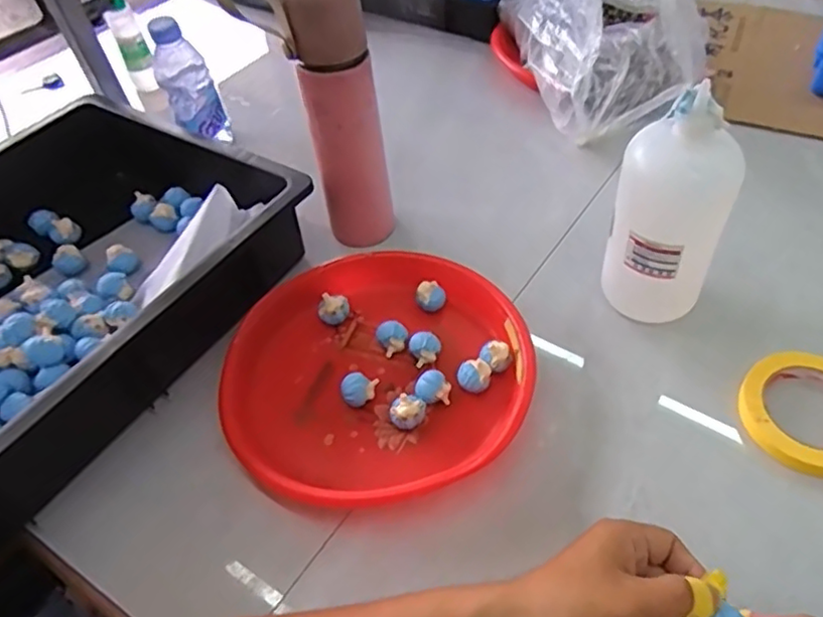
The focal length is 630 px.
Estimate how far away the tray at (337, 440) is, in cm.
54.2
